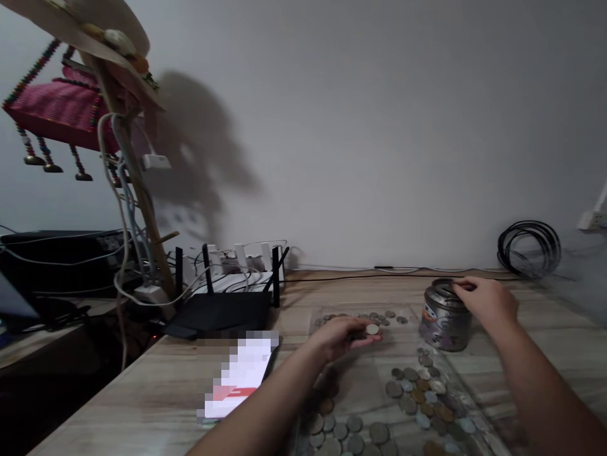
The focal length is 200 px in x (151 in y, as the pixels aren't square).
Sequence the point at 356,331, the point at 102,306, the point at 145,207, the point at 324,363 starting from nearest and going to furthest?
the point at 324,363, the point at 356,331, the point at 145,207, the point at 102,306

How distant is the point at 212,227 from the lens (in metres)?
0.791

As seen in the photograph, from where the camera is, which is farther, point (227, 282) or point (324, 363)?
point (227, 282)

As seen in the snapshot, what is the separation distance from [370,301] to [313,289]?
191 millimetres

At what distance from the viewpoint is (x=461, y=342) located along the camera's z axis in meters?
0.349

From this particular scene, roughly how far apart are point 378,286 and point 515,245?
59.9cm

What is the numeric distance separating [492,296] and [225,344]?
53.6 centimetres

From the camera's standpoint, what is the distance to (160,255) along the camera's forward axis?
68.6 cm

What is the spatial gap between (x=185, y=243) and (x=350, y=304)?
2.165 ft

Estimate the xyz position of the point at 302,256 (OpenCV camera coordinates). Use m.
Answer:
(0.002, 0.148, 0.800)

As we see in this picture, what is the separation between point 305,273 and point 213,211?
17.34 inches

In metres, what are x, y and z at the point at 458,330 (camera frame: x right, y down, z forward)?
(0.300, 0.264, 0.340)

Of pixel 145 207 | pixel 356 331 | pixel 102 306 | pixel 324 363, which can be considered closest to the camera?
pixel 324 363

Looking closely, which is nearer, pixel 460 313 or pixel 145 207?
pixel 460 313

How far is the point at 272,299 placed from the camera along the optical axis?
1.767ft

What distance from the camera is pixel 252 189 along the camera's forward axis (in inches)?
29.30

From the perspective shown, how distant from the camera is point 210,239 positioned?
0.810 metres

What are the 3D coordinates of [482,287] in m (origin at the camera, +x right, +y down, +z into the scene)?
(0.301, 0.132, 0.288)

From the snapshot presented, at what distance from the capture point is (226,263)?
709mm

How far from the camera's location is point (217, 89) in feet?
6.262

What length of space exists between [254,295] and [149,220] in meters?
0.398

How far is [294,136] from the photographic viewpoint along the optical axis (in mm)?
1916
